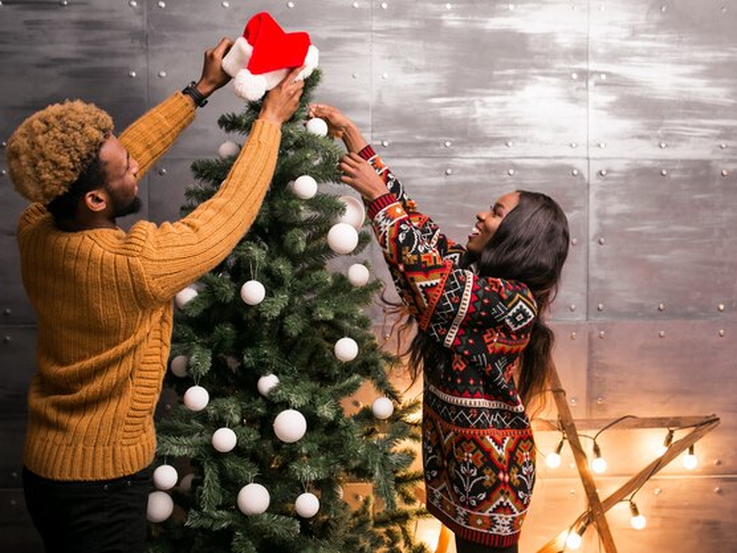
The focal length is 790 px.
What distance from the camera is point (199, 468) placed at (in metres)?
2.11

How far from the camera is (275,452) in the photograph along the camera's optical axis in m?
2.16

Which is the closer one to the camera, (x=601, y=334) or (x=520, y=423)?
(x=520, y=423)

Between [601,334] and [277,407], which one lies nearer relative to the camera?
[277,407]

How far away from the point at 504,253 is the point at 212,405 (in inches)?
34.9

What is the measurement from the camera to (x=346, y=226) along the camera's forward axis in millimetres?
2008

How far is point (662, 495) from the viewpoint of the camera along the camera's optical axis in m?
3.21

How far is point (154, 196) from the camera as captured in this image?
3015 mm

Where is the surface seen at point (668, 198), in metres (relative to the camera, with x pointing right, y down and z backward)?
(1.19, -0.31, -3.14)

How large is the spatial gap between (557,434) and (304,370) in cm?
139

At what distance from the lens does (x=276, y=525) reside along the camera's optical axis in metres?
2.01

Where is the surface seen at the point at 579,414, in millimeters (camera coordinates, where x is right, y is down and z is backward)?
(842, 549, -3159)

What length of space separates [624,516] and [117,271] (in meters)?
2.41

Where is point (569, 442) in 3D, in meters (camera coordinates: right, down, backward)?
(0.74, 0.61, -2.93)

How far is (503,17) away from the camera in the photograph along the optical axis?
3.04 m

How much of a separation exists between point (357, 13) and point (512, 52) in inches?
24.0

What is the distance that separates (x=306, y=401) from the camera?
6.67 feet

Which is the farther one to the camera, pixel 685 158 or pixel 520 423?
pixel 685 158

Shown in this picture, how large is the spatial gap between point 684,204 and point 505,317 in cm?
144

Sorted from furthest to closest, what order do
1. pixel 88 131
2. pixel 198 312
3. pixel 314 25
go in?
pixel 314 25
pixel 198 312
pixel 88 131

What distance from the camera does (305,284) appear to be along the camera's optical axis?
211cm

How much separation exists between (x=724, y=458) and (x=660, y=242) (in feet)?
3.04

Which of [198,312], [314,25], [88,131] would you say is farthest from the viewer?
[314,25]
